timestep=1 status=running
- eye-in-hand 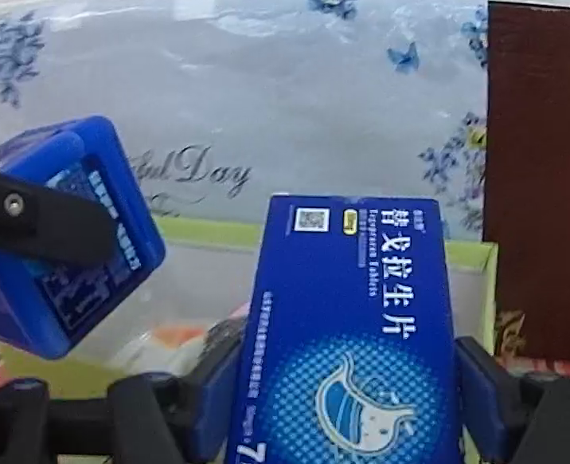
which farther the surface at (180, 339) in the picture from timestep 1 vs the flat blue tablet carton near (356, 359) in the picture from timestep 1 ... The surface at (180, 339) in the picture from timestep 1
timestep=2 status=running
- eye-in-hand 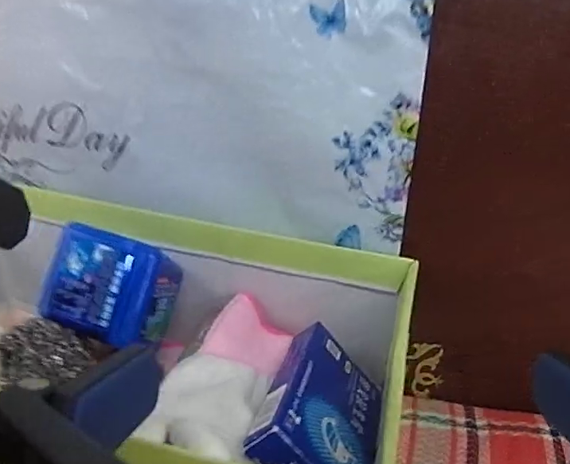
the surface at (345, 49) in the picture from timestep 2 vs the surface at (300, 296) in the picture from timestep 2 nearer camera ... The surface at (345, 49) in the picture from timestep 2
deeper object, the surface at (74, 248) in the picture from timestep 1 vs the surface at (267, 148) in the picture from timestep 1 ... The surface at (267, 148) in the picture from timestep 1
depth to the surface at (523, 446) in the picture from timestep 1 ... 2.8 inches
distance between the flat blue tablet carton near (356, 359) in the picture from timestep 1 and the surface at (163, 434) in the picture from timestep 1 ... 2.4 inches
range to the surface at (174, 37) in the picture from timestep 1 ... 14.7 inches
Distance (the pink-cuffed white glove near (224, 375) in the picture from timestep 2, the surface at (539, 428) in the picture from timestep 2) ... 7.2 inches
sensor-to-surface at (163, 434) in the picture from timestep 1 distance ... 3.1 inches
